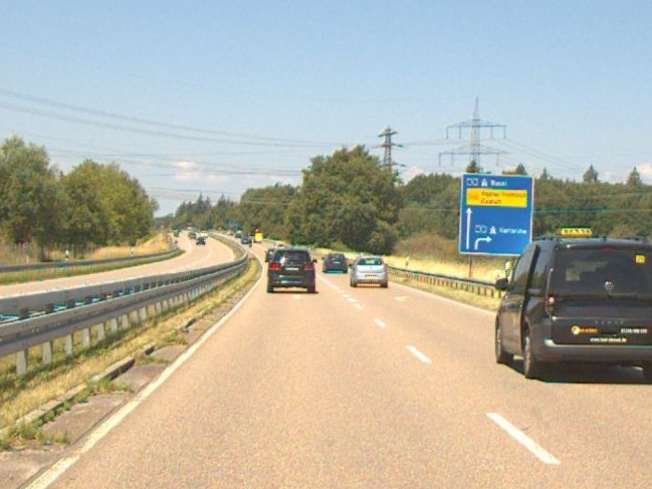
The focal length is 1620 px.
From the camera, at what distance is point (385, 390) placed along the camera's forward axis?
708 inches

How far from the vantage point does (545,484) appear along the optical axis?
35.4ft

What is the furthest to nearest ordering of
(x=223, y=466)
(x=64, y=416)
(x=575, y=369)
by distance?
1. (x=575, y=369)
2. (x=64, y=416)
3. (x=223, y=466)

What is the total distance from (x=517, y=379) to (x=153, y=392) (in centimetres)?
482

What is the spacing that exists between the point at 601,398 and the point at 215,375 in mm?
5010

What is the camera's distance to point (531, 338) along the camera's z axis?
838 inches

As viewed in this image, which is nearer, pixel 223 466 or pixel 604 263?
pixel 223 466

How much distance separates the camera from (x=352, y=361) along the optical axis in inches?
882

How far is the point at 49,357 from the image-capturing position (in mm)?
20604

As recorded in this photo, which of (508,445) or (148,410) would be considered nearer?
(508,445)

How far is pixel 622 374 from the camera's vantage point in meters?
20.8

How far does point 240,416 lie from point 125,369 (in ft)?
19.8

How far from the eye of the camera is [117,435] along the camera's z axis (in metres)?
13.5

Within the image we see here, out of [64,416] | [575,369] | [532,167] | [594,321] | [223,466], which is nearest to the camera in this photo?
[223,466]

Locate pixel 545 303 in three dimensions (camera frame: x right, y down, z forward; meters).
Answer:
(2.77, 0.72, 20.50)

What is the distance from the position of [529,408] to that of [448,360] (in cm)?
693

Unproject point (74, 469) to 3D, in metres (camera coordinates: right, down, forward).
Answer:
(-1.74, 1.49, 11.26)

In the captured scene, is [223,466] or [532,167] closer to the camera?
[223,466]

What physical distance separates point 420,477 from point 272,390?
682cm

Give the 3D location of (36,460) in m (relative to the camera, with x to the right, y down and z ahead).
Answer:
(-2.09, 1.49, 11.73)

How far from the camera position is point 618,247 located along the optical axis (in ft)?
72.3

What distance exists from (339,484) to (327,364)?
11222 millimetres

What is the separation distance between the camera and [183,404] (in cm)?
1616
